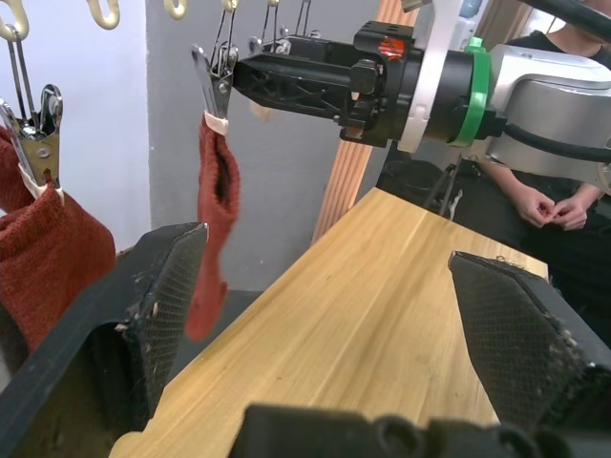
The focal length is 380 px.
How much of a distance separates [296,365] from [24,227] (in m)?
0.26

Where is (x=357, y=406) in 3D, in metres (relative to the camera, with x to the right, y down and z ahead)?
(0.044, 0.151, 0.314)

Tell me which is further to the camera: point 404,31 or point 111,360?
point 404,31

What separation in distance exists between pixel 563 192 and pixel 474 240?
569 millimetres

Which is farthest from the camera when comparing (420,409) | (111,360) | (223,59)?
(420,409)

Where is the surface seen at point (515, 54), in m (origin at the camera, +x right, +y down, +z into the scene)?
(0.105, -0.087, 0.185)

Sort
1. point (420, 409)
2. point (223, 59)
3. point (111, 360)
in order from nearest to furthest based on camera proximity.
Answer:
point (111, 360) → point (223, 59) → point (420, 409)

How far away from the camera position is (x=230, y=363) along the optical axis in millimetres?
333

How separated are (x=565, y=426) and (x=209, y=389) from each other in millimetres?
292

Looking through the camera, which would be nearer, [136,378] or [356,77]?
[136,378]

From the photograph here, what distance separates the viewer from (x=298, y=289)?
42.4 centimetres

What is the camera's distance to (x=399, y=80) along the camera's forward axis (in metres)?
0.18

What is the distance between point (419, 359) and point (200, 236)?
32.5cm

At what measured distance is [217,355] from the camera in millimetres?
337

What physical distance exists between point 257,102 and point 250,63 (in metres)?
0.02

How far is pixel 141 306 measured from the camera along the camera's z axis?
62mm

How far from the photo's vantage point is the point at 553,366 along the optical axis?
0.07 m

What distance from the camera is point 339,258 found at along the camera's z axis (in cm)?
48.0

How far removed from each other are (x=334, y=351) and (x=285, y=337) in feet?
0.16

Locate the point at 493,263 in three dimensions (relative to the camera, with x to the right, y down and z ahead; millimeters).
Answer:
(45, 9, 90)

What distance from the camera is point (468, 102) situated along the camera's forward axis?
184 millimetres

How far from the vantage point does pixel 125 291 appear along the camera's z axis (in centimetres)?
6.5

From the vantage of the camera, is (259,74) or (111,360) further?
(259,74)
